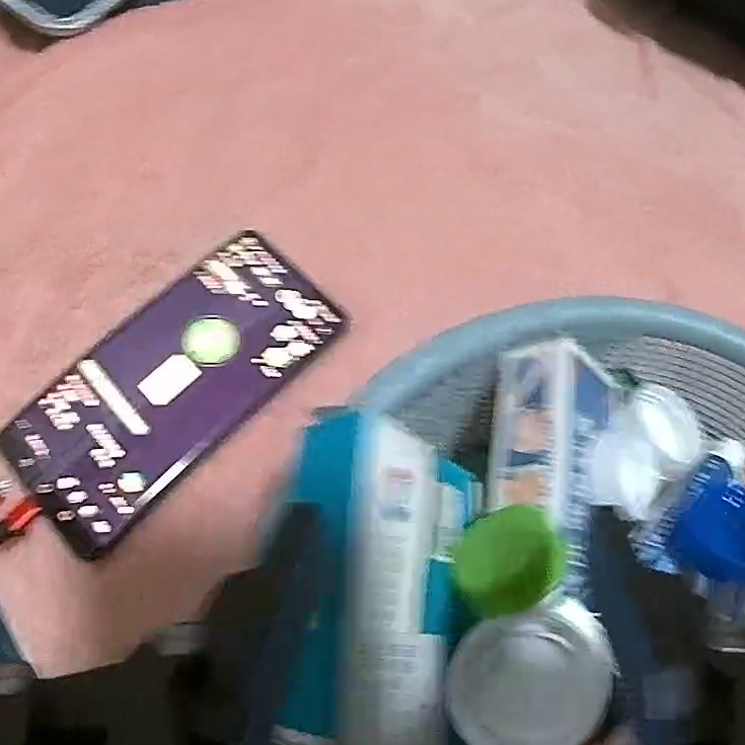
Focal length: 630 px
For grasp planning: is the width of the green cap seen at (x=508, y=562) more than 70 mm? no
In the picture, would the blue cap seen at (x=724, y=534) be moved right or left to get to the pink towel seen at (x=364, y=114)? left
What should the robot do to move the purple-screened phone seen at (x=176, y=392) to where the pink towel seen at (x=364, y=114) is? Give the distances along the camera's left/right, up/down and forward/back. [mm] 59 to the right, 152 up and 98 forward
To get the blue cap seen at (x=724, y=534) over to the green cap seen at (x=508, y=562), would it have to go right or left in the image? left
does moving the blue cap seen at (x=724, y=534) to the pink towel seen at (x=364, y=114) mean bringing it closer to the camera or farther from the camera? farther
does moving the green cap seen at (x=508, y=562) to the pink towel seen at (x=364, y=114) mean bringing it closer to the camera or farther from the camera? farther
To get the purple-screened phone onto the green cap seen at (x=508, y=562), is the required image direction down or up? down
